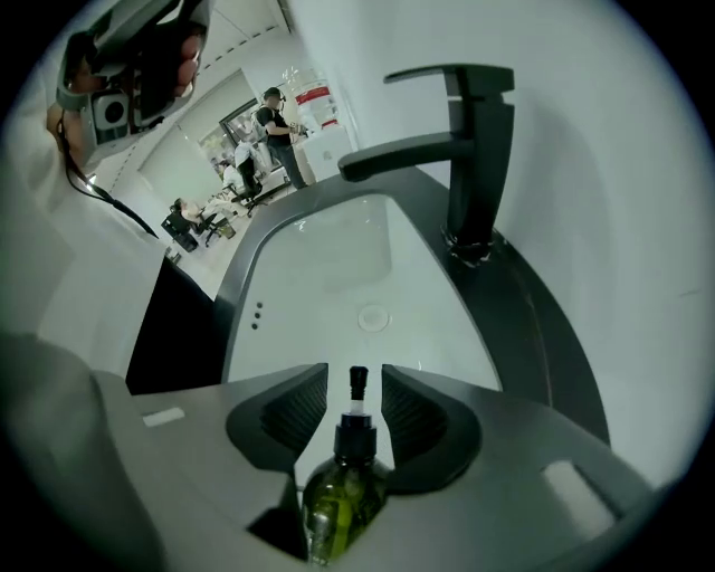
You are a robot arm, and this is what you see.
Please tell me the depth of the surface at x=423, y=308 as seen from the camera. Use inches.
About 7.8 in from the camera.

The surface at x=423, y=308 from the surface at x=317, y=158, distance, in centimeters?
roughly 143.4 cm

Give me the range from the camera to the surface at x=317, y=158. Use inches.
44.6 in.

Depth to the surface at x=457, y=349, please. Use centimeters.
15.8 cm, roughly.

